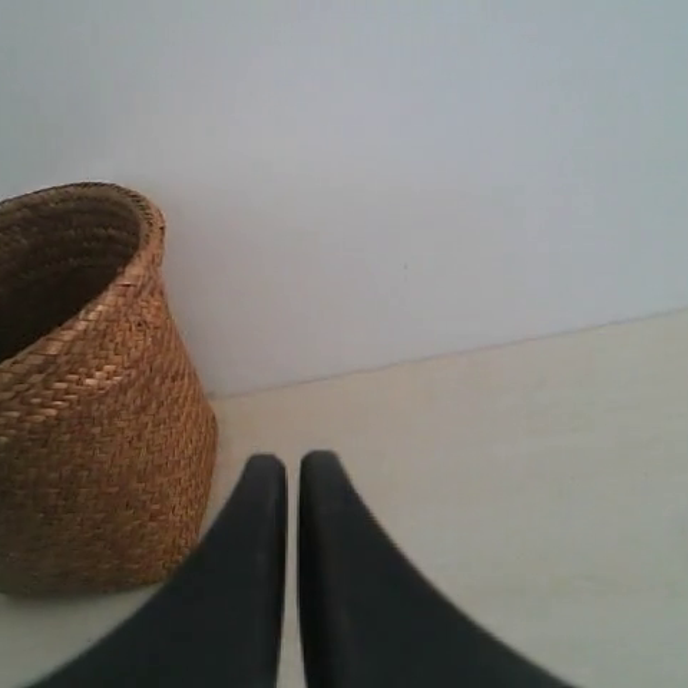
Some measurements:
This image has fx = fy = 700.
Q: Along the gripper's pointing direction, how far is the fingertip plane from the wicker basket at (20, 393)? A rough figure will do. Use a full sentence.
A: For the fingertips to be even with the wicker basket, the arm must advance 240 millimeters.
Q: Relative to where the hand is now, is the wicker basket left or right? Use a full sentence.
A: With respect to the fingers, the wicker basket is located on the left.
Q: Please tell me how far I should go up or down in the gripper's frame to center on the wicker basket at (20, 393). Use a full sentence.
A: The up/down move of the end effector in its own frame that lines it up with the wicker basket at (20, 393) is 99 millimeters down.
